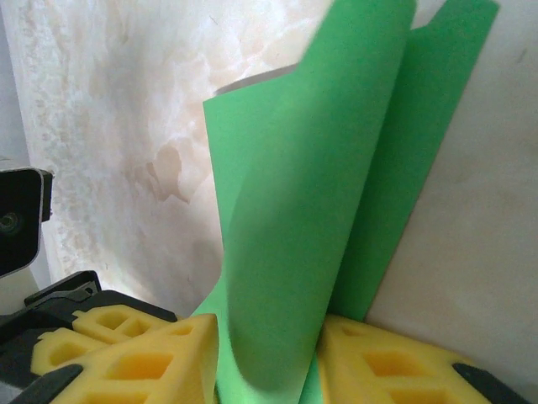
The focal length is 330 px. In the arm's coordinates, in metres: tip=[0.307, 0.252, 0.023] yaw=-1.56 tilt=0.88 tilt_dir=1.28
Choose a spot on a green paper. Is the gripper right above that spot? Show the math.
Green paper: pixel (443, 50)
Spot straight below the gripper: (271, 330)
Gap right in the image ≈ 0.034 m
Gap up in the image ≈ 0.070 m
Image right, in the arm's axes = (cos(yaw), sin(yaw)) = (cos(-1.56), sin(-1.56)) = (0.011, -1.000)
Image up, in the arm's axes = (-sin(yaw), cos(yaw)) = (1.000, 0.011)
Move = gap right × image right + gap up × image up = 0.034 × (0.011, -1.000) + 0.070 × (1.000, 0.011) = (0.070, -0.033) m
Target = tip + move = (0.307, 0.252) + (0.070, -0.033) = (0.377, 0.219) m
Distance to move = √(0.070² + (-0.033)²) = 0.077 m
Lined up (within 0.02 m)? 0.077 ≥ 0.02, so no
